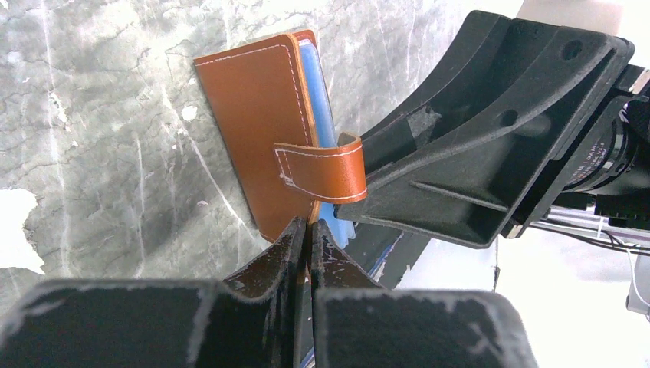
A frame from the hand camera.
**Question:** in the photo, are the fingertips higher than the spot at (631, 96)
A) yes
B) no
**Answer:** B

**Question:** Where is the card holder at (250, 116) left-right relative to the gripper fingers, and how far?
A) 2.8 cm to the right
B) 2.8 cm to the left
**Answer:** B

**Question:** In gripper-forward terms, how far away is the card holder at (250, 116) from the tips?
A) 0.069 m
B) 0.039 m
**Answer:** B

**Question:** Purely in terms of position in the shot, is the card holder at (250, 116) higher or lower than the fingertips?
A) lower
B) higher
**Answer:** B

